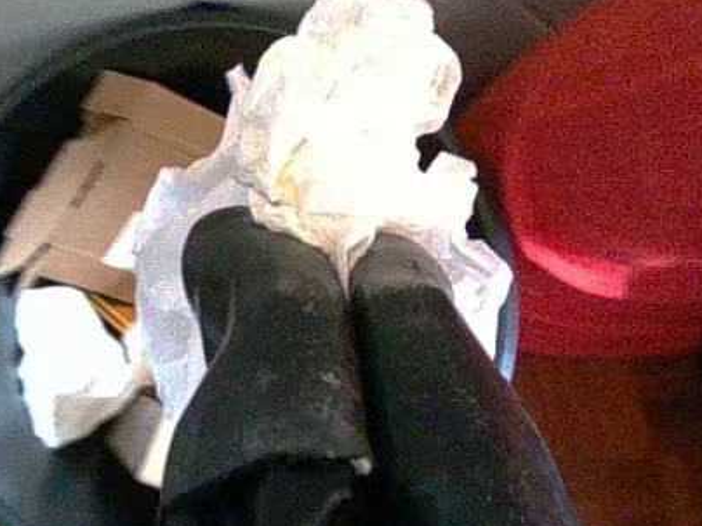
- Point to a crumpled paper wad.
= <343, 113>
